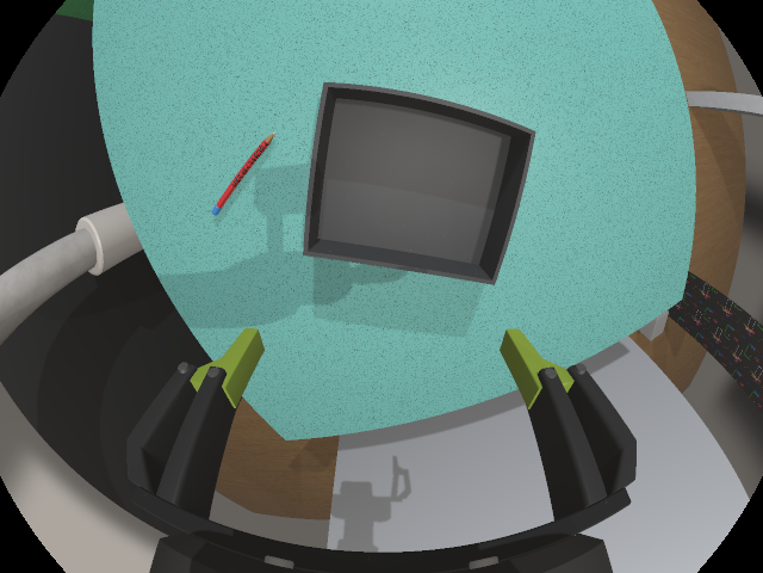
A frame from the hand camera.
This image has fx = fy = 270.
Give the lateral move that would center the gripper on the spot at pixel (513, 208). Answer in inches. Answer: Right 4.0 in
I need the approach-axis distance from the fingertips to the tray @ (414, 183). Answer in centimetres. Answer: 14.2 cm
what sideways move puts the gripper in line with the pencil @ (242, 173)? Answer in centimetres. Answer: Left 12.4 cm
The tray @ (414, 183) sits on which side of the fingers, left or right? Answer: Right
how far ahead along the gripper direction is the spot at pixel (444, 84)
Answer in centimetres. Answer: 14.8 cm
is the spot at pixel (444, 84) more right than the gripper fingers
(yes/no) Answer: Yes
